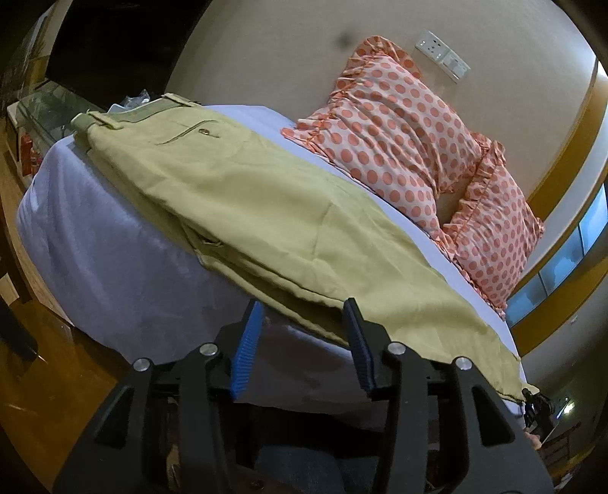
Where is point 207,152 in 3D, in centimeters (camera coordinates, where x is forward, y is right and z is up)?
(17.1, -7.9, 7.9)

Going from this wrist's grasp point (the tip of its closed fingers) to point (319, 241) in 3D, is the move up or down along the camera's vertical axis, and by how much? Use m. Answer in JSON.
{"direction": "up", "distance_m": 0.041}

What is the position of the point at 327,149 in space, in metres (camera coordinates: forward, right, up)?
(0.454, 0.052, 0.205)

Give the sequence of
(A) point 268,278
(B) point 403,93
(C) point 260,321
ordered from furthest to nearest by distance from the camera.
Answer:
(B) point 403,93 → (A) point 268,278 → (C) point 260,321

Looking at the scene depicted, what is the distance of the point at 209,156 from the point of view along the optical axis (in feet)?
0.549

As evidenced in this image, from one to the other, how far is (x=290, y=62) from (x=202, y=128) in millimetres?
530

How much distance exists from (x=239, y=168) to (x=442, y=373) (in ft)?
0.599

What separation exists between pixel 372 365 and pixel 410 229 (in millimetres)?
458

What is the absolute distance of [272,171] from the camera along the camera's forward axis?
0.202m

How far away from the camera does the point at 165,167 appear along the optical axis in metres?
0.128

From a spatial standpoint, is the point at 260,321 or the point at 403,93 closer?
the point at 260,321

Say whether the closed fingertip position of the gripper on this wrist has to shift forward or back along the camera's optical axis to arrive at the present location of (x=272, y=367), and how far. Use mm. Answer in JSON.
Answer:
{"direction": "forward", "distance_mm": 38}

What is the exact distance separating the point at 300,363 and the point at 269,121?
1.537 feet

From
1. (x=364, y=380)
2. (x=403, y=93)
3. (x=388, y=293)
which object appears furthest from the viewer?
(x=403, y=93)

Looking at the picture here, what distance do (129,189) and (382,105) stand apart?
1.832 ft

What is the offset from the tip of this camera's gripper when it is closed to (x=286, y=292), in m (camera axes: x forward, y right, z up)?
(0.010, -0.010, 0.008)

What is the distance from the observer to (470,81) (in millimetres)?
428

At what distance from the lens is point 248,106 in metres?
0.467

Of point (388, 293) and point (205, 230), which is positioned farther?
point (388, 293)

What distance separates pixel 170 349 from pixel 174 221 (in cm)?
13.3

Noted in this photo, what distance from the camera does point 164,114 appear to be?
7.66 inches

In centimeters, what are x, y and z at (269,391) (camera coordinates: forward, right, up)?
(19.9, -3.3, -14.1)

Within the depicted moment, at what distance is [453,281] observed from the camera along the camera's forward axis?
436 millimetres

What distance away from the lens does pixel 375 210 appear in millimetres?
325

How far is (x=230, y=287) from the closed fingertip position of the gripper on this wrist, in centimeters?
4.5

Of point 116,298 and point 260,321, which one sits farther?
point 116,298

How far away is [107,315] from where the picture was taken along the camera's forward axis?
174 mm
